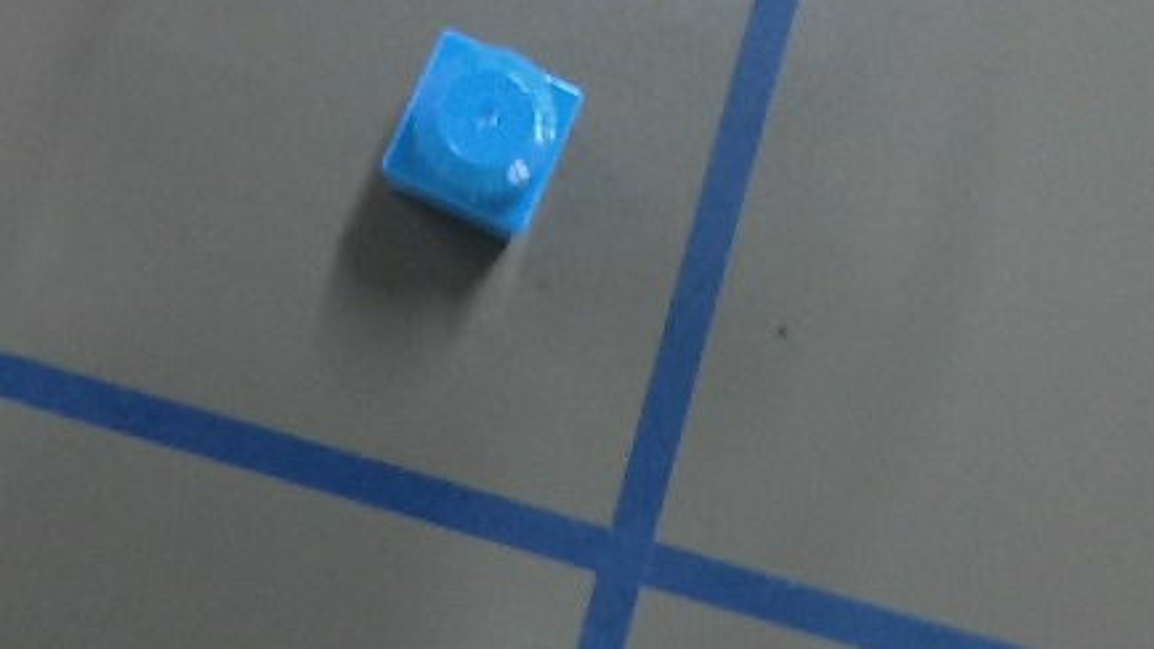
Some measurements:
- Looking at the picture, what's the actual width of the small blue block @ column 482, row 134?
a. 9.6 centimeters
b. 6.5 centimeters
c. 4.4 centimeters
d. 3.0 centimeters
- d. 3.0 centimeters
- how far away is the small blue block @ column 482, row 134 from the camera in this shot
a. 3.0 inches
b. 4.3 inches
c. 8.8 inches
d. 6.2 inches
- c. 8.8 inches
